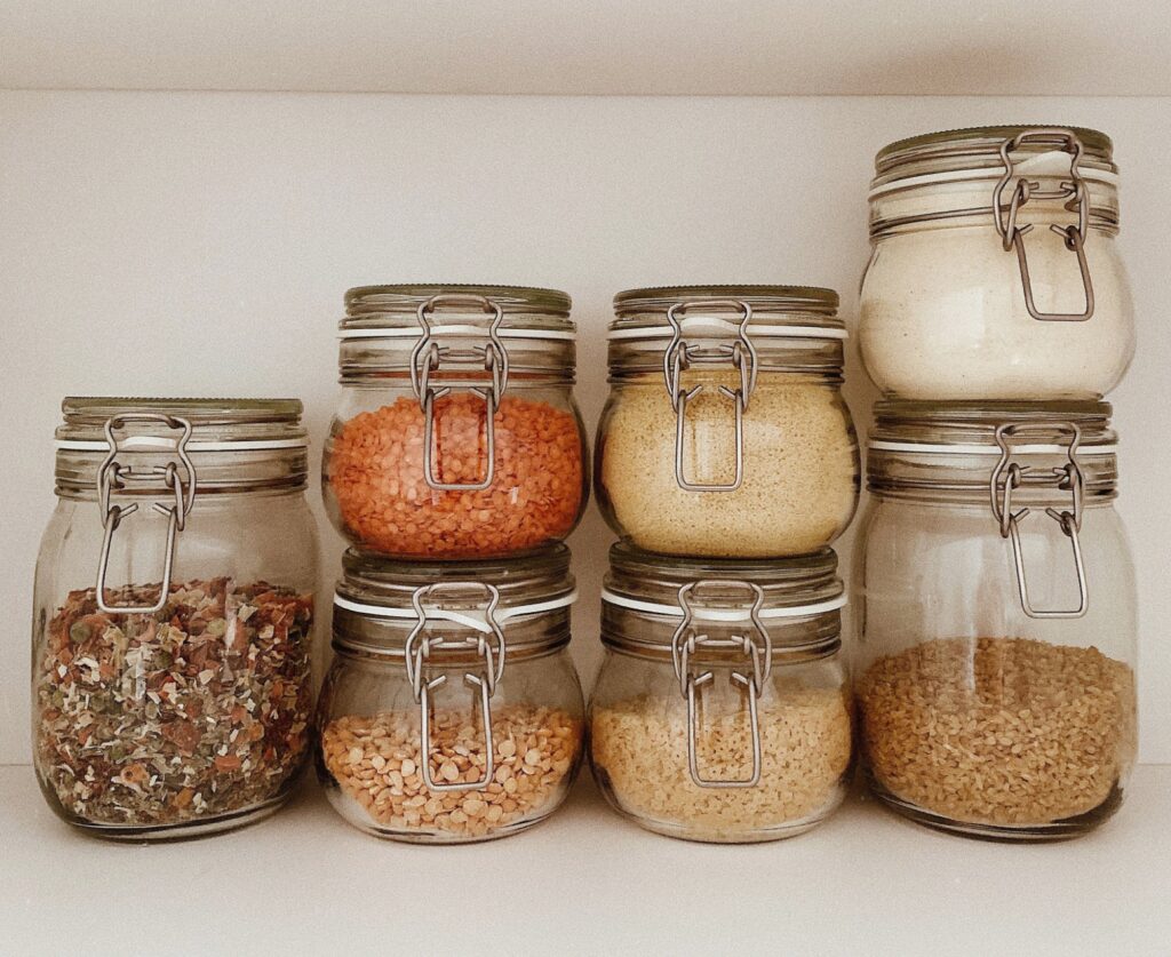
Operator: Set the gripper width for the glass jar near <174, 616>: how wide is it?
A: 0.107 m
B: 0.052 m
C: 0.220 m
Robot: A
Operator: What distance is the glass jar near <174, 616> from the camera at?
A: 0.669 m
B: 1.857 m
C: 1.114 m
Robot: A
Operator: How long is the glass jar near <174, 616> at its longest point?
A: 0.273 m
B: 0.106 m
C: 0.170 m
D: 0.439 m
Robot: C
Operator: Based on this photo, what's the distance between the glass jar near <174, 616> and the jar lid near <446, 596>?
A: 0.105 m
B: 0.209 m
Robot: A
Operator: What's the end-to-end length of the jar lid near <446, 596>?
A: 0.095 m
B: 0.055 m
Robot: A
